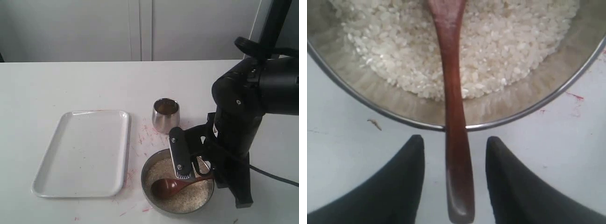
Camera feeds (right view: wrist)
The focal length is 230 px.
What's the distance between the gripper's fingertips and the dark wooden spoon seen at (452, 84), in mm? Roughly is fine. around 42 millimetres
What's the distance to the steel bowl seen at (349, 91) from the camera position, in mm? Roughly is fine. around 106 millimetres
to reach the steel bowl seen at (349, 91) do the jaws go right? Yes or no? no
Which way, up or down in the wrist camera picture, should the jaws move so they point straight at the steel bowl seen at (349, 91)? up
